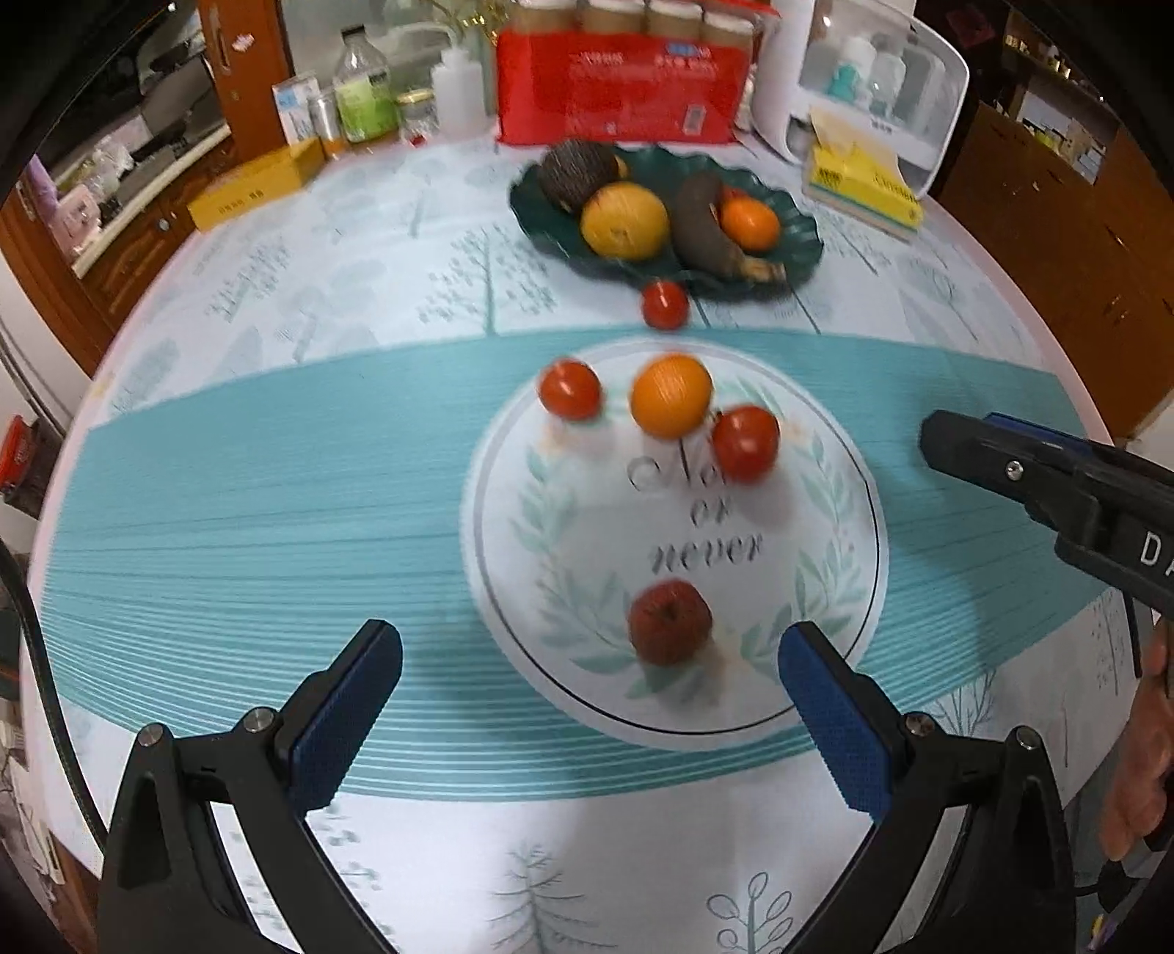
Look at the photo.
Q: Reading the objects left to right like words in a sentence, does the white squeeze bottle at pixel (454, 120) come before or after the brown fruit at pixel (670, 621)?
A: Before.
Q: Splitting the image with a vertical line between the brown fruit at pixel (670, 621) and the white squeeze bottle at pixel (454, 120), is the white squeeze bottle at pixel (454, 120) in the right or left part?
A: Left.
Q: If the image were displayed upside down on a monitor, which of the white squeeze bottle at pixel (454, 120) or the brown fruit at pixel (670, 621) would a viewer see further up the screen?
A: The brown fruit.
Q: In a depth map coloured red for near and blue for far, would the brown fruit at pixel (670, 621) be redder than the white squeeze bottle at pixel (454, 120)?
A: Yes.
